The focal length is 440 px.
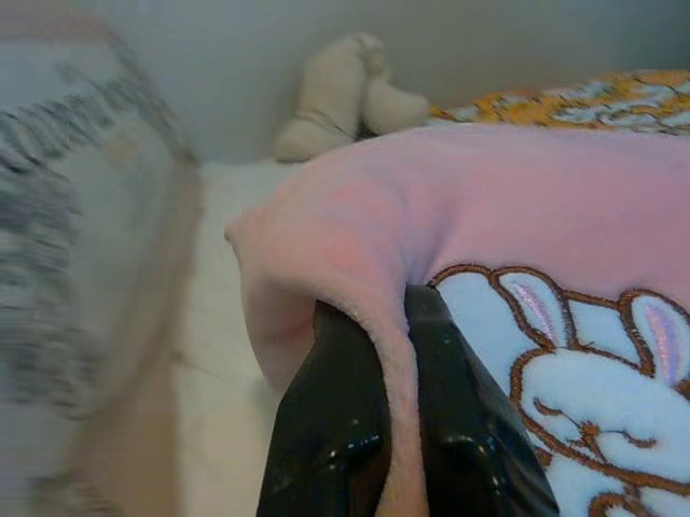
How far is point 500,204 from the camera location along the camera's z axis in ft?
0.40

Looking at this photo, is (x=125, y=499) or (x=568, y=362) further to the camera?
(x=125, y=499)

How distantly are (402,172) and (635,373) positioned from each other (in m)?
0.08

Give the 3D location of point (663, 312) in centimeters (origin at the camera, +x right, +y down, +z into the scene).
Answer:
(7.5, 1.3, 10.5)

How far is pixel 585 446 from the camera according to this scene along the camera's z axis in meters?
0.09

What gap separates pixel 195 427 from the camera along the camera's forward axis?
43.3 cm

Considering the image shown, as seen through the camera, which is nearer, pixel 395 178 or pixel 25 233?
pixel 395 178

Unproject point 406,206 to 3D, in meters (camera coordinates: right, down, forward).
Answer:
(0.014, -0.013, 0.112)

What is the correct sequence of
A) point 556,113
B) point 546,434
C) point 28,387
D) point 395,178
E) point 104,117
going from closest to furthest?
1. point 546,434
2. point 395,178
3. point 28,387
4. point 104,117
5. point 556,113

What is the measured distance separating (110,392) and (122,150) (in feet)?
1.52

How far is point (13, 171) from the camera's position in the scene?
1.312ft

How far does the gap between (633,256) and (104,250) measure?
20.94 inches

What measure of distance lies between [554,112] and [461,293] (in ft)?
4.34

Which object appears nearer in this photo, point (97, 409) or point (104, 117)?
point (97, 409)

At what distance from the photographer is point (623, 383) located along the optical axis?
100 millimetres

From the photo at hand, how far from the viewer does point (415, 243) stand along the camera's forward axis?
10.3 cm

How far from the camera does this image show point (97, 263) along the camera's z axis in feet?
1.58

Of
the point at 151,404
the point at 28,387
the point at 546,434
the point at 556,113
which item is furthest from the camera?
the point at 556,113

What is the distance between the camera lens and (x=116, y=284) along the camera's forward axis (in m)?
0.51

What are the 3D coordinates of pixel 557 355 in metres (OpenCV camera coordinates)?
(0.050, 0.023, 0.106)

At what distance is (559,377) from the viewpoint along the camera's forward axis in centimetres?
10.3

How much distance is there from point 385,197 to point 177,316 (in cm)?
57.1

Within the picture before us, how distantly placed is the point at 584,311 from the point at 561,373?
0.76 inches
